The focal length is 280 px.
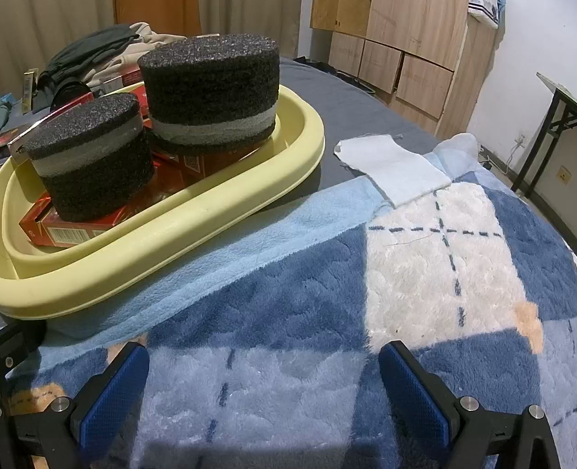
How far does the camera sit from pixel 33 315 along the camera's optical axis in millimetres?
77

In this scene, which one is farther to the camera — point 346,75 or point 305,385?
point 346,75

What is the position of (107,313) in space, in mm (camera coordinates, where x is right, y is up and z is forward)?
(-79, -33, 100)

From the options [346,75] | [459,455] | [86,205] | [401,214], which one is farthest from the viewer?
[346,75]

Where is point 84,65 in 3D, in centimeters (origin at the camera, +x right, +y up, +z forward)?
(-35.5, 32.5, 33.5)

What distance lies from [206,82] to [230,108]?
0.017 meters

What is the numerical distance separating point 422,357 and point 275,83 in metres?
0.138

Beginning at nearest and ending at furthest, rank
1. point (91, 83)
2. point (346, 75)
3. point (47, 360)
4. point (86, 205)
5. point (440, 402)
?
point (440, 402) < point (47, 360) < point (86, 205) < point (91, 83) < point (346, 75)

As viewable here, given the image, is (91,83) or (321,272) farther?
(91,83)

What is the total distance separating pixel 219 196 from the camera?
11.5cm

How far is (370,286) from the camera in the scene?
0.124 meters

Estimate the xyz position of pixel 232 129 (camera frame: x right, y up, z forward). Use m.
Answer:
(-0.025, 0.048, 0.119)

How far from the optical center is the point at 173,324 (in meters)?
0.103

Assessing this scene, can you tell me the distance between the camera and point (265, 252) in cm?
13.0

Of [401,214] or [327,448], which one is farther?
[401,214]

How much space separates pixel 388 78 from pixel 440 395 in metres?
1.993

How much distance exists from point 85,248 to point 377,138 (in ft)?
0.744

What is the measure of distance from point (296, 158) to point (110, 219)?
10.1cm

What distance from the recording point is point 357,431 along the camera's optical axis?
0.081m

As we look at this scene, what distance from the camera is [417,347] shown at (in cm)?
10.4

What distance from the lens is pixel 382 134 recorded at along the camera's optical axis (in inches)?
9.26

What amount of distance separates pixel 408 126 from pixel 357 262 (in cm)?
20.3

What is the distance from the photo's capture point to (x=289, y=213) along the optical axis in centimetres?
14.9
